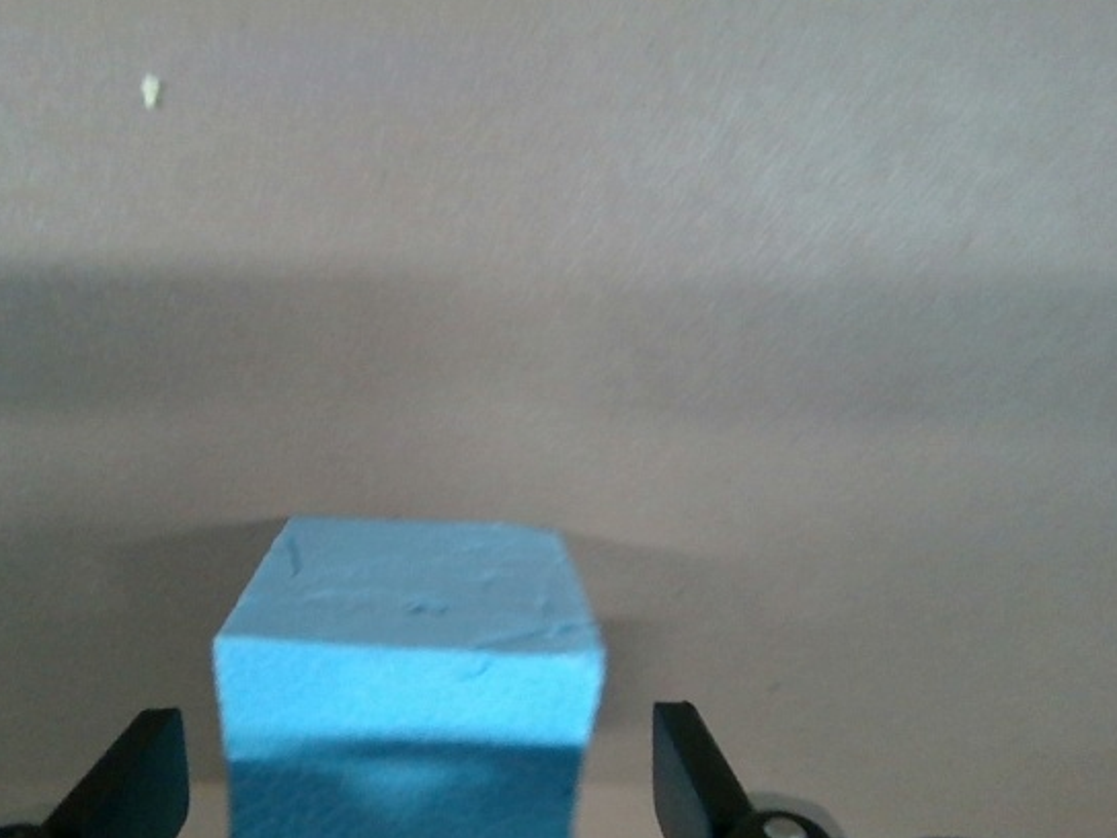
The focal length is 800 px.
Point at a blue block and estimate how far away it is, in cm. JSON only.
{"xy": [411, 666], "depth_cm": 12.4}
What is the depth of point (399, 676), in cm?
12.4
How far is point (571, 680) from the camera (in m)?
0.13
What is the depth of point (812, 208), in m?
0.16
